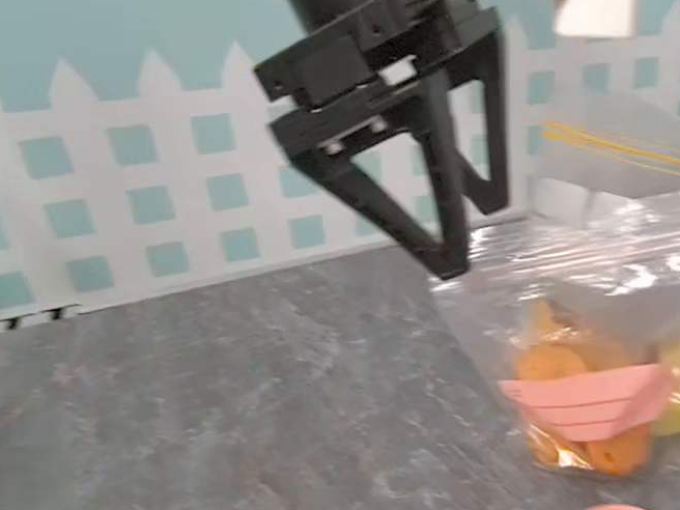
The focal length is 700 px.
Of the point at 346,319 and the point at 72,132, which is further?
the point at 72,132

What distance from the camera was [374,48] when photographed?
26.1cm

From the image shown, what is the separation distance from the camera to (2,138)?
62.1 centimetres

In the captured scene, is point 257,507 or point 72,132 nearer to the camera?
point 257,507

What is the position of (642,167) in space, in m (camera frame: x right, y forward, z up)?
(0.151, 0.326, 0.042)

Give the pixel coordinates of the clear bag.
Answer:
[638, 248]

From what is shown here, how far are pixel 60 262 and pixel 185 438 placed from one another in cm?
26.7

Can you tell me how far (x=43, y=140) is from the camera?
0.626 metres

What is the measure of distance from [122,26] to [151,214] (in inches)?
5.60

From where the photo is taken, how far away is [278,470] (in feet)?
1.379

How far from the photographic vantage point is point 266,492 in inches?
15.98

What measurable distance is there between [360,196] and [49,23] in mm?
392

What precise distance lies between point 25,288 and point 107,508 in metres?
0.301

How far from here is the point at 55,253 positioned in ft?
2.179

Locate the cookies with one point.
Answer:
[562, 365]

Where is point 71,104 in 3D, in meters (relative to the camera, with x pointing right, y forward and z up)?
(-0.189, 0.617, 0.104)

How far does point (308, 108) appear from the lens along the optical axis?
10.74 inches

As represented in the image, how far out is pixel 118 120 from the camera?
628 millimetres
